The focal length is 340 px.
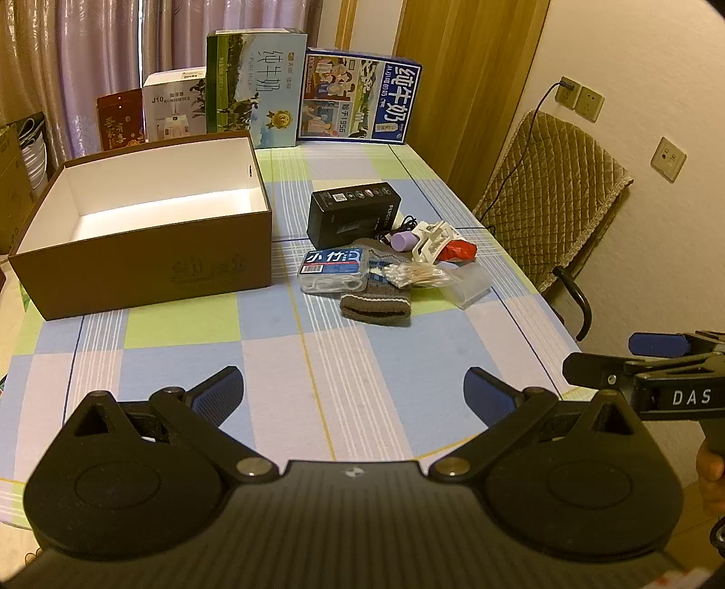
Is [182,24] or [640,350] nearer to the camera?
[640,350]

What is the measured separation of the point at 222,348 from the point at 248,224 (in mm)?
140

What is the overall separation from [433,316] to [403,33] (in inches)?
29.13

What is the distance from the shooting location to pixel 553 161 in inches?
32.69

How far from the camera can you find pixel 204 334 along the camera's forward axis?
363 millimetres

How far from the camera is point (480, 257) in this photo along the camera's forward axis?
1.811 feet

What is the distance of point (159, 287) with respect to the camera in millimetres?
362

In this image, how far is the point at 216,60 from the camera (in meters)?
0.512

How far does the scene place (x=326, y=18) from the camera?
3.577 feet

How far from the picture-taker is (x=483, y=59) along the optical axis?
79.5cm

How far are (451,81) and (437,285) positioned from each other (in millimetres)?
737

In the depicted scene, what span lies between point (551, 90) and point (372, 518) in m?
1.185

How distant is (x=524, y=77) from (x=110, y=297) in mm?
1249

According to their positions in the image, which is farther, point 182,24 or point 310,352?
point 182,24

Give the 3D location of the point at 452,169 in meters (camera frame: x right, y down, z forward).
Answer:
(0.341, -0.406, 1.088)

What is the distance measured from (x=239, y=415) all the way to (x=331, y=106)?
69.0 centimetres

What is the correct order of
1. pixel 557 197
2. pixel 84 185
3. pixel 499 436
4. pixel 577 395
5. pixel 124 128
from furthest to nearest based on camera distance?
pixel 557 197
pixel 124 128
pixel 84 185
pixel 577 395
pixel 499 436

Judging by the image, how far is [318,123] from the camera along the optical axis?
73.8 cm

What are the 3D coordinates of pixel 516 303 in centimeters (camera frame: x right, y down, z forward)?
(25.2, 2.6, 48.4)

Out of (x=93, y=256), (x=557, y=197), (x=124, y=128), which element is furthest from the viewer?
(x=557, y=197)

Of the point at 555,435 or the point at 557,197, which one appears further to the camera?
the point at 557,197

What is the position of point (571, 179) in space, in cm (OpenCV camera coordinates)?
(61.4, -30.4, 77.9)

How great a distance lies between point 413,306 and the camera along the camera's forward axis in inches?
17.57
